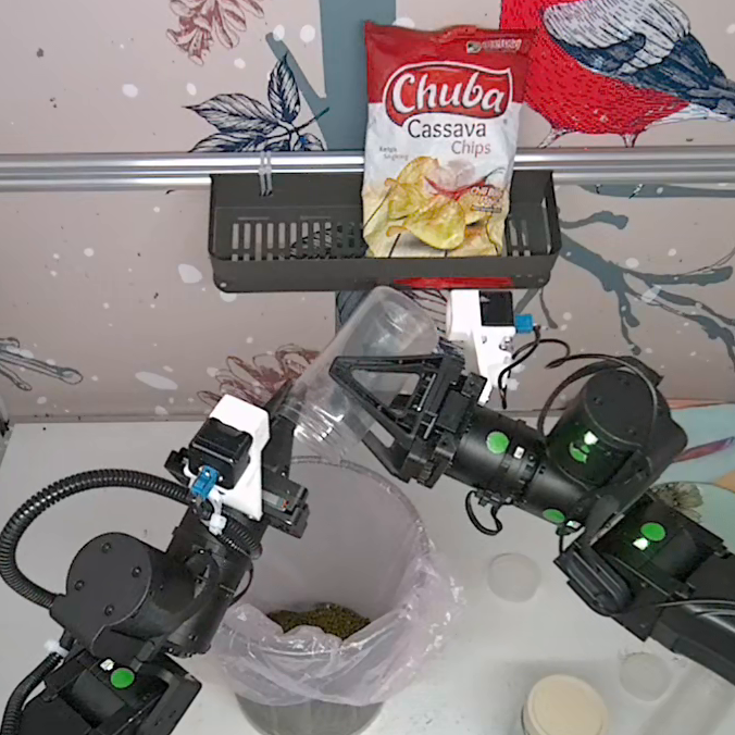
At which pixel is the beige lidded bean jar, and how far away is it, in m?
(562, 718), 0.770 m
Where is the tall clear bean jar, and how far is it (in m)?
(679, 713), 0.919 m
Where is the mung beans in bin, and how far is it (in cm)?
(324, 615), 99.5 cm
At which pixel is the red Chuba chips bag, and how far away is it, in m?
(439, 164), 0.883 m
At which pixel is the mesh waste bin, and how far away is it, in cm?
(303, 724), 84.9 cm
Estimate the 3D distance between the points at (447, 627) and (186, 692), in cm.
31.5
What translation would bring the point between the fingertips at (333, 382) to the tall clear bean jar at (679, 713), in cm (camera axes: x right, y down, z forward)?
40.3, 34.2, 33.7
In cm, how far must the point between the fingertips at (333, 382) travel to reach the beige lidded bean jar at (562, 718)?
42.2
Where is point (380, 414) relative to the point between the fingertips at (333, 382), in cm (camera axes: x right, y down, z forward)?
3.1, 2.9, -5.3
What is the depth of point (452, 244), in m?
0.891
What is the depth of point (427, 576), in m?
0.740
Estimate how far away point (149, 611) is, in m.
0.456
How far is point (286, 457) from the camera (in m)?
0.606
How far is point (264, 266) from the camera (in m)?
0.956
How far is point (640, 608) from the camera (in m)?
0.514
